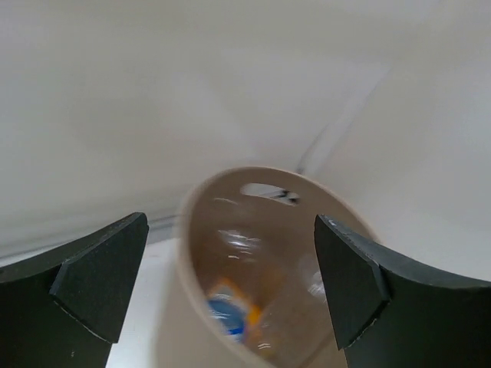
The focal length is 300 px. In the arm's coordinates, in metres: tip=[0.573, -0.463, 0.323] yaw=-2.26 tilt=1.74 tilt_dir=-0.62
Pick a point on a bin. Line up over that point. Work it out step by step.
Bin: at (192, 341)
Where the gripper would land: (190, 291)
Offset right in the picture ≈ 0.013 m
Offset up in the picture ≈ -0.018 m
Picture right, in the arm's axes = (cos(yaw), sin(yaw)) = (cos(-2.26), sin(-2.26)) = (-0.636, -0.772)
Picture up, in the arm's axes = (-sin(yaw), cos(yaw)) = (0.772, -0.636)
Move = offset right * picture right + offset up * picture up = 0.013 * (-0.636, -0.772) + (-0.018) * (0.772, -0.636) = (-0.022, 0.001) m
New position = tip + move = (0.573, -0.463) + (-0.022, 0.001) = (0.551, -0.462) m
Distance to move = sqrt((-0.022)^2 + 0.001^2) = 0.022 m
Lined up before the move (within 0.02 m)? 0.022 >= 0.02, so no
